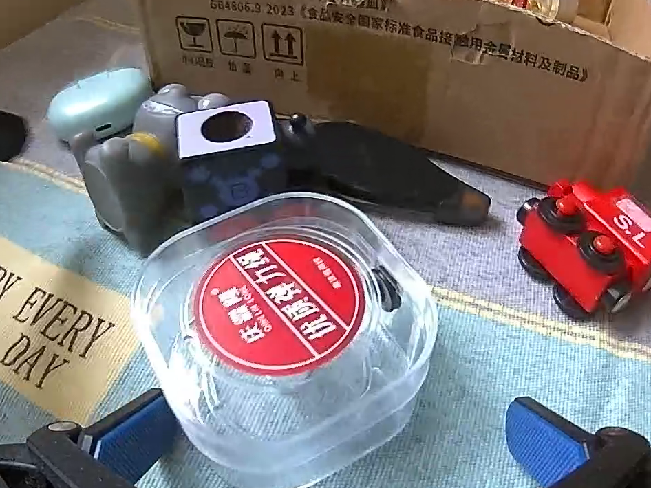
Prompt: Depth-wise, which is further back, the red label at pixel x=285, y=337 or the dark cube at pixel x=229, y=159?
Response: The dark cube

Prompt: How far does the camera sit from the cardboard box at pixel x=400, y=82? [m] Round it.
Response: About 0.20 meters

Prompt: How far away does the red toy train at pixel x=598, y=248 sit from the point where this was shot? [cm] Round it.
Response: About 16 centimeters

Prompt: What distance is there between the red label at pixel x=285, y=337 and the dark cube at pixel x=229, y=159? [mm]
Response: About 67 millimeters

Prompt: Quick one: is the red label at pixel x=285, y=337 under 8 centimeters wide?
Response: Yes

